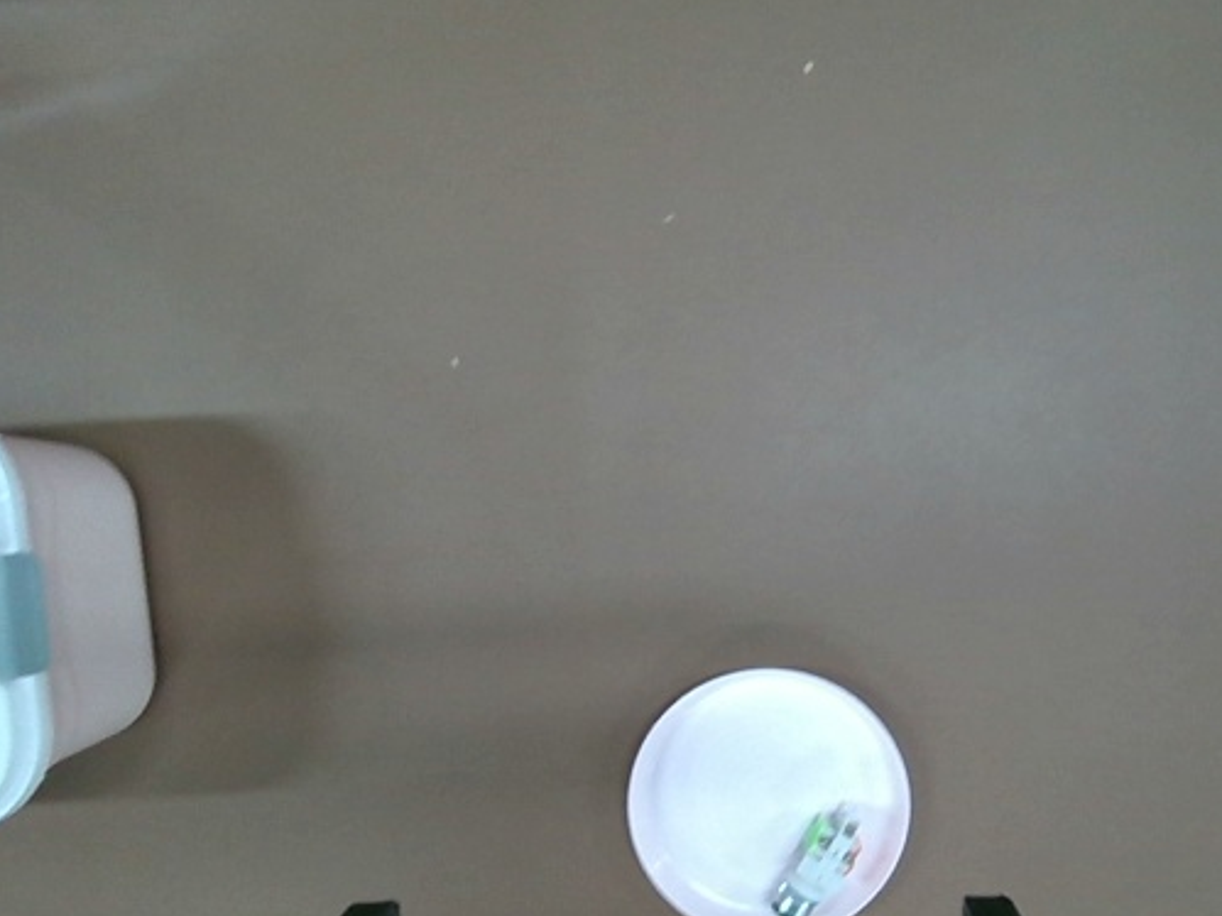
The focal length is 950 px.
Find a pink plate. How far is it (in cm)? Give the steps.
Position in the image: (735, 802)
Opposite edges: (628, 807), (912, 807)
Size in pixels = 912 - 628 = 284 px
True size: about 18.8 cm
Depth = focal length * true size / size in pixels = 950 * 18.8 / 284 = 62.9 cm
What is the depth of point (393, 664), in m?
0.640
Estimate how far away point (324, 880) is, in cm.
65.7
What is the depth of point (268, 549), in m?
0.636
